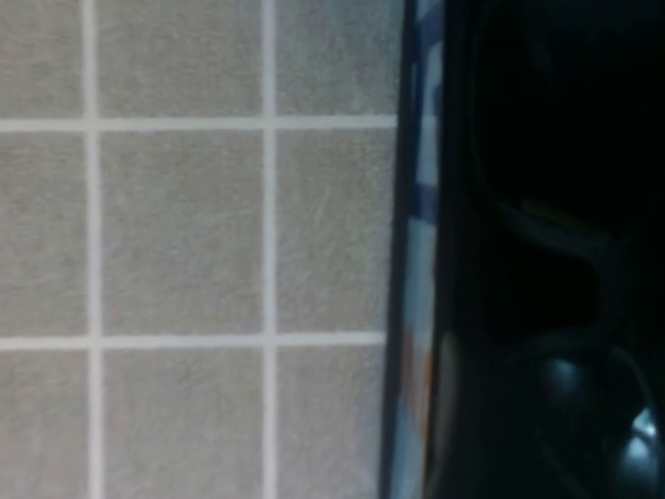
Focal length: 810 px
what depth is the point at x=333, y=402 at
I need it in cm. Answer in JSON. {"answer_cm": 18}
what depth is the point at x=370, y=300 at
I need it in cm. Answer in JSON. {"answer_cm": 18}
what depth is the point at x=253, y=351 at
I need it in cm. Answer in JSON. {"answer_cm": 18}
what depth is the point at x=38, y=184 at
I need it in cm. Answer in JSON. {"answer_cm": 17}
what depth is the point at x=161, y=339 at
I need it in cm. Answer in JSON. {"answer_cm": 18}
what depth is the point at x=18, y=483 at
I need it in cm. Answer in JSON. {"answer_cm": 18}
